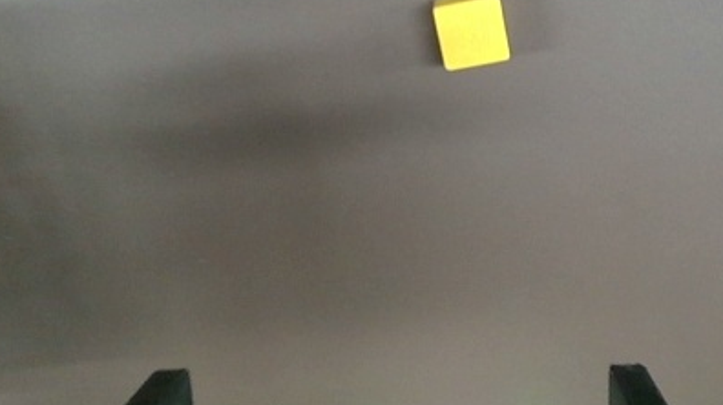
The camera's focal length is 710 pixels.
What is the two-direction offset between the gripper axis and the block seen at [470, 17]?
right 31 millimetres / up 95 millimetres
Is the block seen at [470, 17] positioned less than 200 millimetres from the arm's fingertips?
no
